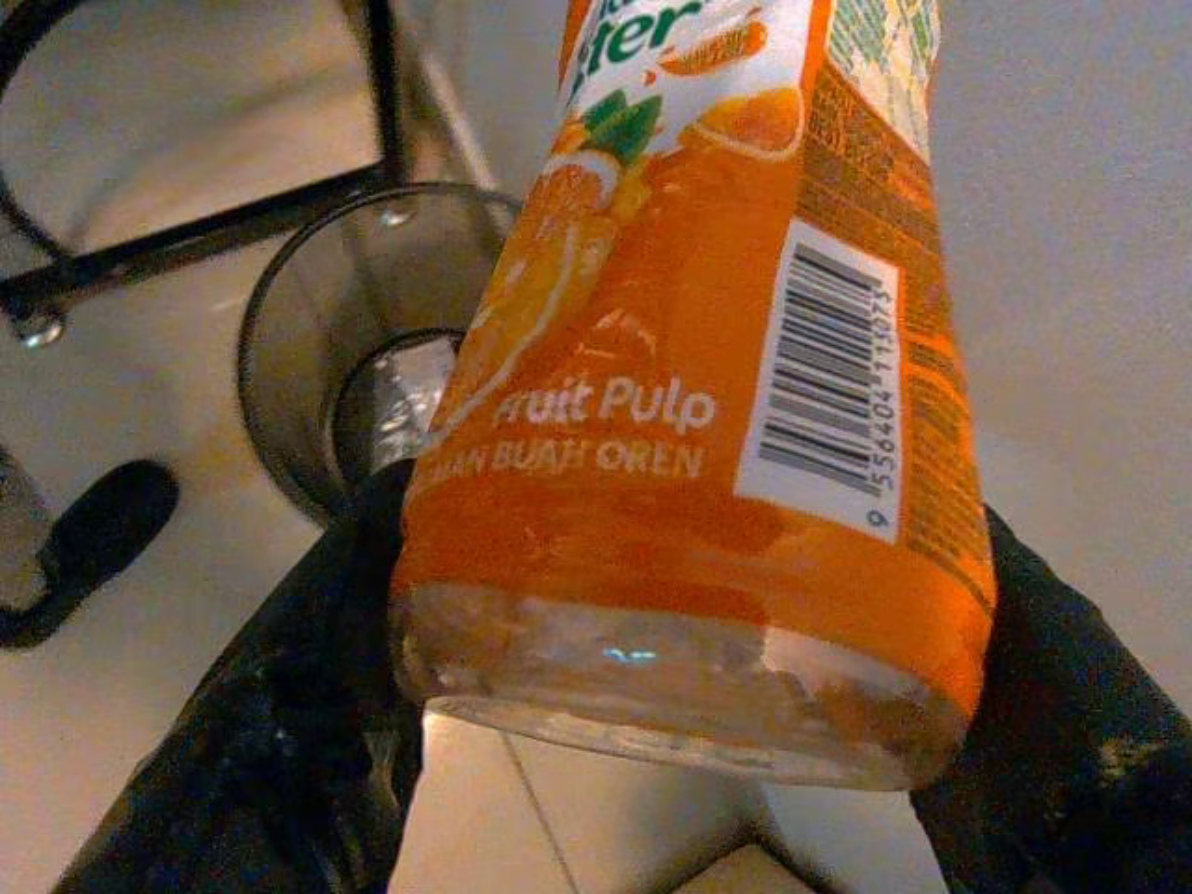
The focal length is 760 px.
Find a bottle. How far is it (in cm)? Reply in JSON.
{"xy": [697, 539], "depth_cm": 5.7}
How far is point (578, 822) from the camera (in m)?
0.664
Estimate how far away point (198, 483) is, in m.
0.647
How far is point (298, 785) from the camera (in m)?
0.060
